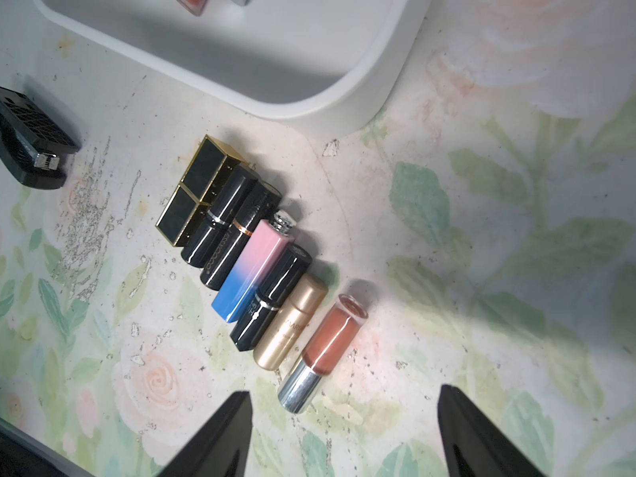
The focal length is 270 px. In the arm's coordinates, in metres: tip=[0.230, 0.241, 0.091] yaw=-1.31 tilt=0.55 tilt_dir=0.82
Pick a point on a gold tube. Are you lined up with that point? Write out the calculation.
Gold tube: at (291, 327)
Going straight down, the gripper lands at: (379, 331)
Error right in the image ~ -0.053 m
Error up in the image ~ 0.003 m
Image right, in the arm's axes = (cos(yaw), sin(yaw)) = (cos(-1.31), sin(-1.31)) = (0.258, -0.966)
Image up, in the arm's axes = (-sin(yaw), cos(yaw)) = (0.966, 0.258)
Move = error right * image right + error up * image up = -0.053 * (0.258, -0.966) + 0.003 * (0.966, 0.258) = (-0.011, 0.052) m
Target = tip + move = (0.230, 0.241) + (-0.011, 0.052) = (0.219, 0.293) m
Length of the move = sqrt((-0.011)**2 + 0.052**2) = 0.053 m
Lined up (within 0.02 m)? 0.053 >= 0.02, so no
